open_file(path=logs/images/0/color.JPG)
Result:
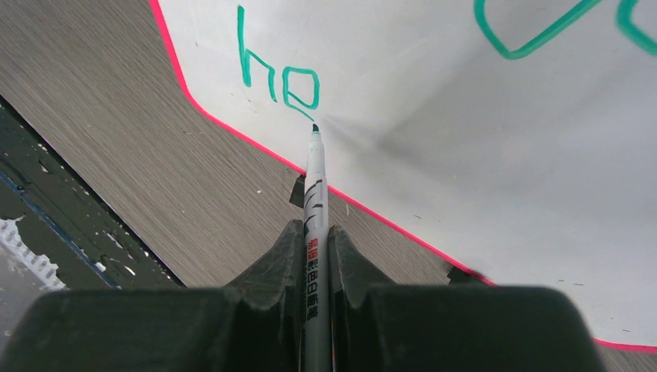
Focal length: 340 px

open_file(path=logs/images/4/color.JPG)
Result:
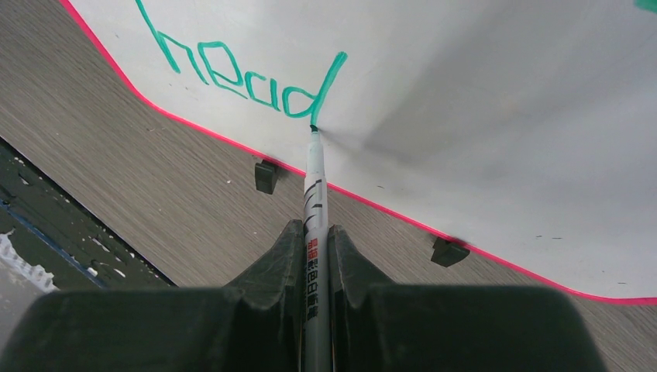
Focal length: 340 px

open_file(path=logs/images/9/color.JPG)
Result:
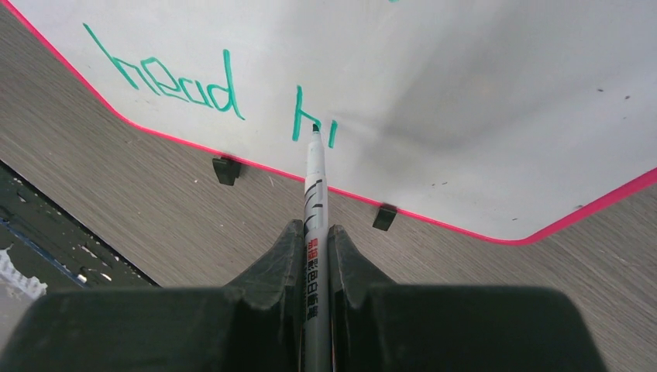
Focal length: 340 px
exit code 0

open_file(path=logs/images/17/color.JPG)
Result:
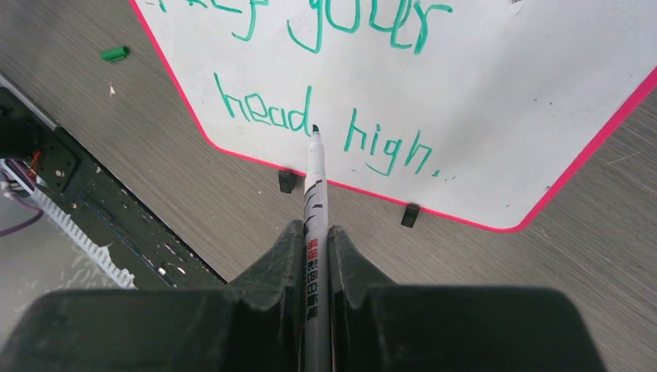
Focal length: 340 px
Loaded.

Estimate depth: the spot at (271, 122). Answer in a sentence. From the viewpoint of this photo, the spot at (271, 122) is 31.8 cm away.
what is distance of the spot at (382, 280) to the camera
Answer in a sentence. The camera sees the spot at (382, 280) at a depth of 8.5 cm.
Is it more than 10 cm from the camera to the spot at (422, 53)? Yes.
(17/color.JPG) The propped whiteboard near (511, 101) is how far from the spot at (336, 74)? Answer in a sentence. Between the spot at (336, 74) and the propped whiteboard near (511, 101), the distance is 11.6 cm.
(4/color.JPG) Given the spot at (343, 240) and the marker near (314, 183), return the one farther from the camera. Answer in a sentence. Comparing the marker near (314, 183) and the spot at (343, 240), the more distant object is the marker near (314, 183).
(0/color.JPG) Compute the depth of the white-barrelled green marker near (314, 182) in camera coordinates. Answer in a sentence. The z-distance from the camera to the white-barrelled green marker near (314, 182) is 14.6 cm.
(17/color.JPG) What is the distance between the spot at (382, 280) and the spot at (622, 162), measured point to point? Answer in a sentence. The real-world distance between the spot at (382, 280) and the spot at (622, 162) is approximately 34.5 cm.
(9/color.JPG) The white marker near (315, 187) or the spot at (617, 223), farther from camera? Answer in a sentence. Between the white marker near (315, 187) and the spot at (617, 223), the greater distance from the camera belongs to the spot at (617, 223).
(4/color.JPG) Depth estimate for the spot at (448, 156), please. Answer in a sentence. The photo places the spot at (448, 156) at a depth of 14.7 cm.
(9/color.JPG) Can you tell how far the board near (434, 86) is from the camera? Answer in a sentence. The depth of the board near (434, 86) is 13.9 cm.
